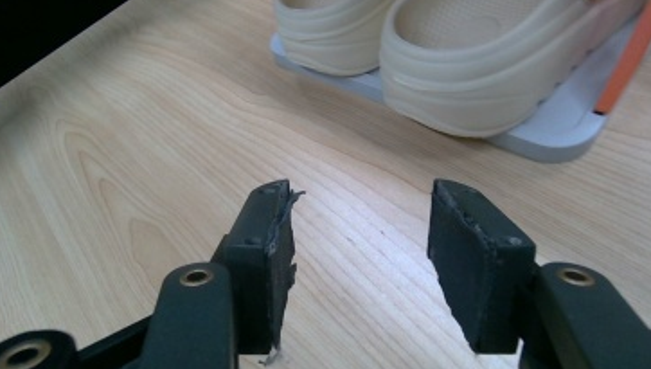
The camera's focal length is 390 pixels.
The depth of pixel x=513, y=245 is 0.071 metres.
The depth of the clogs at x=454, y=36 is 0.214 metres.
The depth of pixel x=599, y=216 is 0.178 metres.
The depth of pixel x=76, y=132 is 0.343 metres.
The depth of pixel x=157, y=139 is 0.305 metres.
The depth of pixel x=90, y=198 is 0.285 metres.
